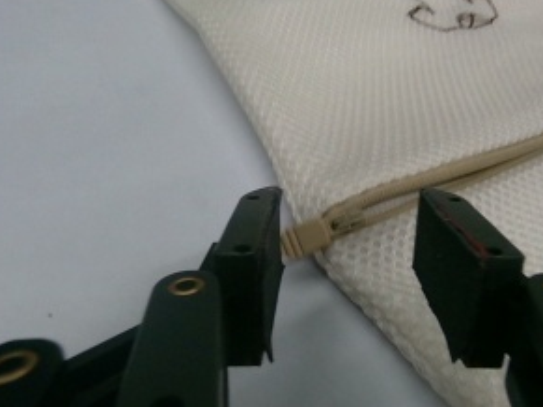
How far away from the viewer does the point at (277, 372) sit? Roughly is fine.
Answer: 12 cm
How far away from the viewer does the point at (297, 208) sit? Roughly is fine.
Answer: 14 cm
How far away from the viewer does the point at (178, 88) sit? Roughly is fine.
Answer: 19 cm
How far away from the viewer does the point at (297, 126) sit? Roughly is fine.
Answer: 17 cm
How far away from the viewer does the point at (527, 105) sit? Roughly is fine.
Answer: 19 cm
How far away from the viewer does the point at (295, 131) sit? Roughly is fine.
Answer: 17 cm
